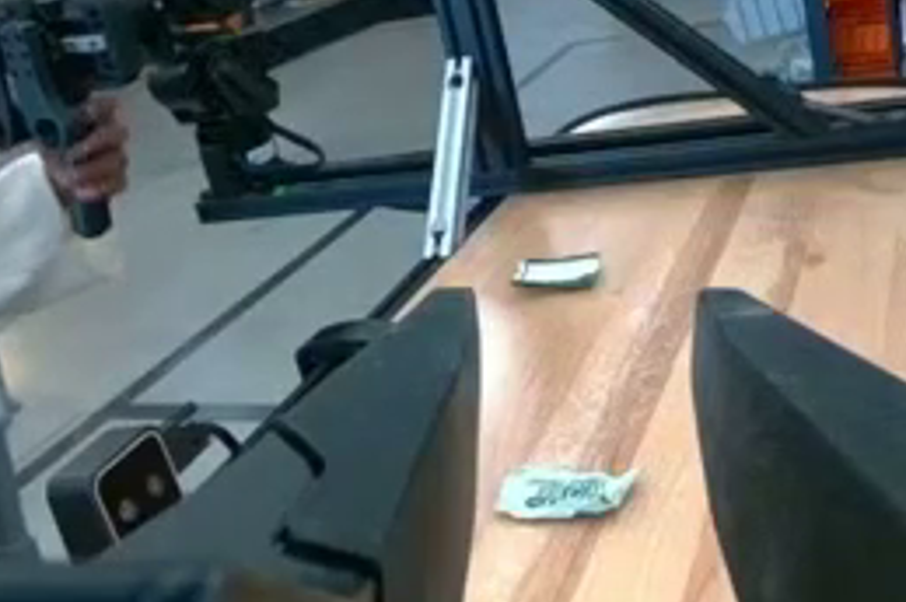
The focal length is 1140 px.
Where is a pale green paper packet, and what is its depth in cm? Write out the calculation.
Position in the image: (547, 495)
Opposite edges: (501, 493), (627, 493)
Span in the image = 627 − 501 = 126 px
Physical span ≈ 5.1 cm
Distance from the camera = focal length × physical span ÷ span in the image = 1140 × 5.1 ÷ 126 = 46.1 cm
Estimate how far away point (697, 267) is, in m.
0.626
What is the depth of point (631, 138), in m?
0.820
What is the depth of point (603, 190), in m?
0.785
